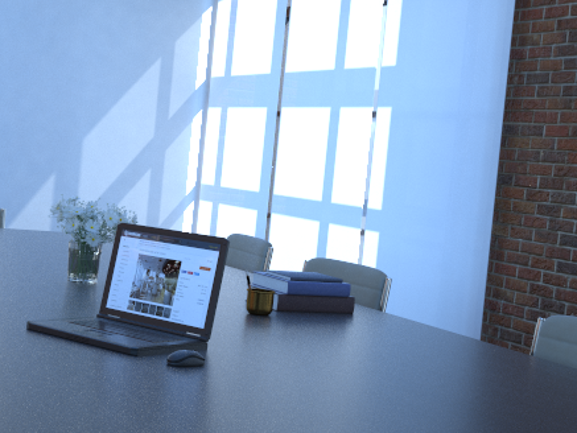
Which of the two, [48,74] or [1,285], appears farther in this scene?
[48,74]

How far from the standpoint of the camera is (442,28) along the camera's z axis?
6714 mm

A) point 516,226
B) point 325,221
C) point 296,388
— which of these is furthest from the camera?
point 325,221

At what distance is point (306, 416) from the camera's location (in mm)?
2291

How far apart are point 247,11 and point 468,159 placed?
122 inches

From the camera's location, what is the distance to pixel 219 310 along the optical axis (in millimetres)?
3712

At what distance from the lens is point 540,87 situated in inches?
239

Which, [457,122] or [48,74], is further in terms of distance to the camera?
[48,74]

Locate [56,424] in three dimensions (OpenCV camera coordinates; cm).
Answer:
(-40, 36, 199)

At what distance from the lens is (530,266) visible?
239 inches

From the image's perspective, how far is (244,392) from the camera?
245 cm

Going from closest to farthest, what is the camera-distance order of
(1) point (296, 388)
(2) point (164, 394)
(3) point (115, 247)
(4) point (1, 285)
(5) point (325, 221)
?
(2) point (164, 394) < (1) point (296, 388) < (3) point (115, 247) < (4) point (1, 285) < (5) point (325, 221)

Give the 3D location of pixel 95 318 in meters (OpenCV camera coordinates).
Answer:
(-0.52, 0.28, 3.13)

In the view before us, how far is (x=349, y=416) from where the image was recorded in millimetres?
2337

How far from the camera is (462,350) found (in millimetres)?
3417

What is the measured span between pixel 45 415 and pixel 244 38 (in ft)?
23.4

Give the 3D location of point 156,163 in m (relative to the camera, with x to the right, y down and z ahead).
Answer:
(-1.07, -0.43, 9.44)

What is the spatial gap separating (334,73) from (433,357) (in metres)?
4.70

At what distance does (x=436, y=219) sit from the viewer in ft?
21.8

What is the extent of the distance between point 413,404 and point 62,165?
6892 millimetres

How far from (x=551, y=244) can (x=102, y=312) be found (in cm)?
330

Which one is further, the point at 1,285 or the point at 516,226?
the point at 516,226

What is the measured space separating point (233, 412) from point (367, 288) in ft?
7.71
